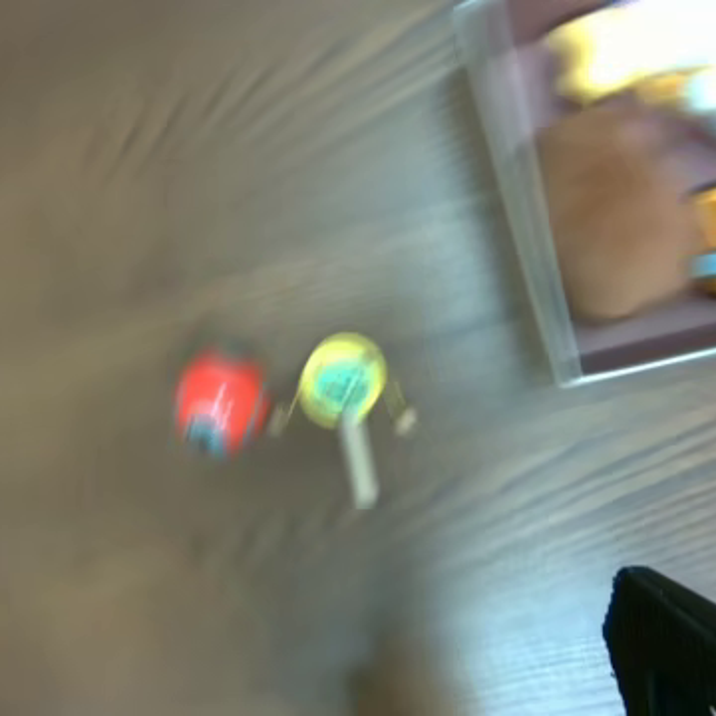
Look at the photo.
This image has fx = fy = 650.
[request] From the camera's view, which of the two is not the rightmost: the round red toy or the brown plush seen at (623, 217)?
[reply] the round red toy
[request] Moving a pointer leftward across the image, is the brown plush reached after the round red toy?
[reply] no
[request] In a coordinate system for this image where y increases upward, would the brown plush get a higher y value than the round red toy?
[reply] yes
